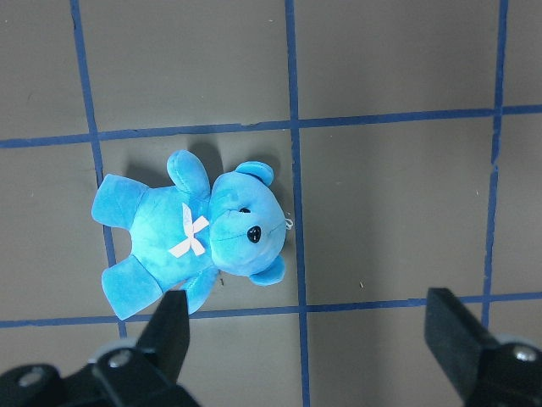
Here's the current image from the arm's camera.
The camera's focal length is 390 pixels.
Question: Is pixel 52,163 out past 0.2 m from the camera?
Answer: Yes.

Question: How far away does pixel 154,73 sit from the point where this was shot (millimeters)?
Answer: Maybe 456 mm.

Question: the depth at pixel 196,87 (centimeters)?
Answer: 45.8 cm from the camera.

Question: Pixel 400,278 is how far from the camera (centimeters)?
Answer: 49.2 cm from the camera.

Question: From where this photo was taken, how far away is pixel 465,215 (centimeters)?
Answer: Somewhere near 48.1 cm.

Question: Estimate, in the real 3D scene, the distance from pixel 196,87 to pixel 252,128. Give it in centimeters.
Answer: Approximately 8.0 cm.

